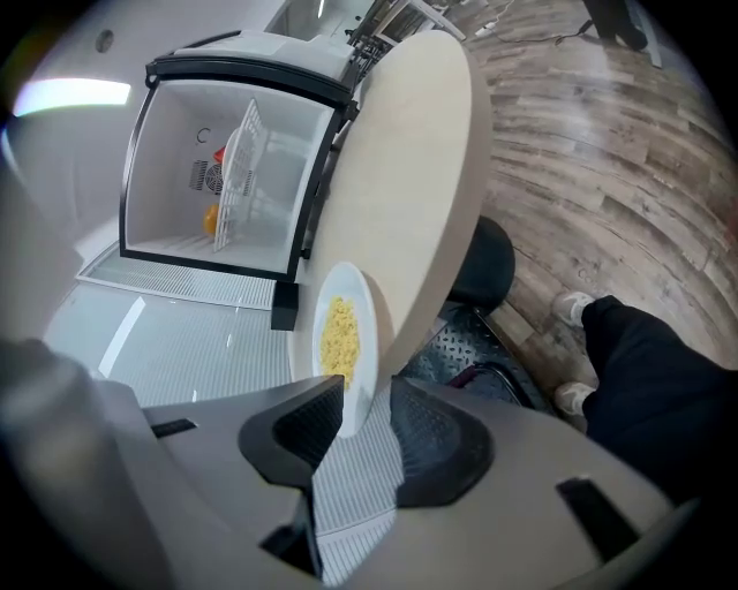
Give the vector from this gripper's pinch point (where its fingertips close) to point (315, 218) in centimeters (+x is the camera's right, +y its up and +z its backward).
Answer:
(-12.7, 24.4, -30.0)

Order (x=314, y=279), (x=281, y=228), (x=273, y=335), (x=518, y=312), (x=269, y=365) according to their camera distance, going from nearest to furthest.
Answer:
1. (x=314, y=279)
2. (x=281, y=228)
3. (x=518, y=312)
4. (x=269, y=365)
5. (x=273, y=335)

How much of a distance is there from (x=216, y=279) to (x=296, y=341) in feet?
3.092

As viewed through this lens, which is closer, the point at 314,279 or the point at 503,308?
the point at 314,279

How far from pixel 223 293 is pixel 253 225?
2.297ft

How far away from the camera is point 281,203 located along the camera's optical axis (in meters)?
0.478

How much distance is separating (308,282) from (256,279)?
963mm

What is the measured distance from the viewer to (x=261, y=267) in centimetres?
36.1

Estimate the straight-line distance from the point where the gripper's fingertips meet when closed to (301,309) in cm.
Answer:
37.3

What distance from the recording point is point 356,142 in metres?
0.238

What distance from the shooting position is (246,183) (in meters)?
0.410

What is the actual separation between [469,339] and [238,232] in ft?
2.865

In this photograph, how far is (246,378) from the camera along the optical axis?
63.9cm

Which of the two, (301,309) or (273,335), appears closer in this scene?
(301,309)

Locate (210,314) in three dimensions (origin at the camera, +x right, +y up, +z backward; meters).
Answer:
(-0.870, -0.108, -0.761)

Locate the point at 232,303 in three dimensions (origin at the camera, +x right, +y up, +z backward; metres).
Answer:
(-0.799, -0.054, -0.869)

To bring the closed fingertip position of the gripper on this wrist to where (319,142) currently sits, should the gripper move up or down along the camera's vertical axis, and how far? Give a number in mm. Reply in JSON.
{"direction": "up", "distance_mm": 373}

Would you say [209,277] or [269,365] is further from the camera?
[209,277]

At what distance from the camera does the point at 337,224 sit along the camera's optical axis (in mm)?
254

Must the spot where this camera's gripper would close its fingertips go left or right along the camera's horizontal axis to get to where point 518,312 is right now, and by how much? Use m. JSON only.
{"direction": "right", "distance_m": 0.631}

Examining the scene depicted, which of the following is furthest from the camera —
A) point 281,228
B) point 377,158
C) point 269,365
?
point 269,365

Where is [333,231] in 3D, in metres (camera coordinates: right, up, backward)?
(-0.056, 0.101, -0.266)

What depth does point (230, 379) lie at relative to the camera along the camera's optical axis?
1.956ft

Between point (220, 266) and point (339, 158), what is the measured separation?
1.149 ft

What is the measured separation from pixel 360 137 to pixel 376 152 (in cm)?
10.9

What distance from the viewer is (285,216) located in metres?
0.498

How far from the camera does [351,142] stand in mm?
264
